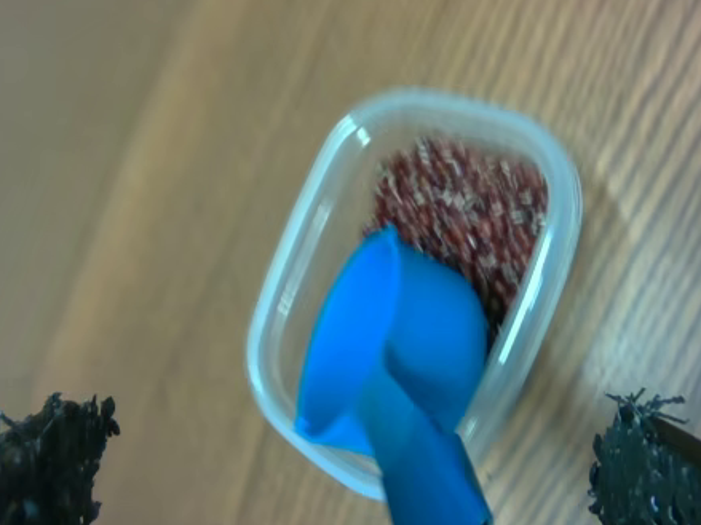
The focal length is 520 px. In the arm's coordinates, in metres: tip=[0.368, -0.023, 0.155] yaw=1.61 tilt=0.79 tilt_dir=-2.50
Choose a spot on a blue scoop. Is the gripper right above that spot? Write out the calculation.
Blue scoop: at (392, 371)
Where the gripper would land: (503, 392)
Gap right in the image ≈ -0.027 m
Gap up in the image ≈ 0.007 m
Image right, in the arm's axes = (cos(yaw), sin(yaw)) = (cos(1.61), sin(1.61)) = (-0.039, 0.999)
Image up, in the arm's axes = (-sin(yaw), cos(yaw)) = (-0.999, -0.039)
Move = gap right · image right + gap up · image up = -0.027 · (-0.039, 0.999) + 0.007 · (-0.999, -0.039) = (-0.006, -0.027) m
New position = tip + move = (0.368, -0.023) + (-0.006, -0.027) = (0.362, -0.050) m
Distance to move = √((-0.006)² + (-0.027)²) = 0.028 m
Lined up (within 0.02 m)? 0.028 ≥ 0.02, so no
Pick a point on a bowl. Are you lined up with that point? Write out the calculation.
Bowl: at (406, 114)
Where the gripper would land: (503, 392)
Gap right in the image ≈ -0.038 m
Gap up in the image ≈ 0.116 m
Image right, in the arm's axes = (cos(yaw), sin(yaw)) = (cos(1.61), sin(1.61)) = (-0.039, 0.999)
Image up, in the arm's axes = (-sin(yaw), cos(yaw)) = (-0.999, -0.039)
Move = gap right · image right + gap up · image up = -0.038 · (-0.039, 0.999) + 0.116 · (-0.999, -0.039) = (-0.114, -0.042) m
New position = tip + move = (0.368, -0.023) + (-0.114, -0.042) = (0.254, -0.065) m
Distance to move = √((-0.114)² + (-0.042)²) = 0.121 m
Lined up (within 0.02 m)? 0.121 ≥ 0.02, so no
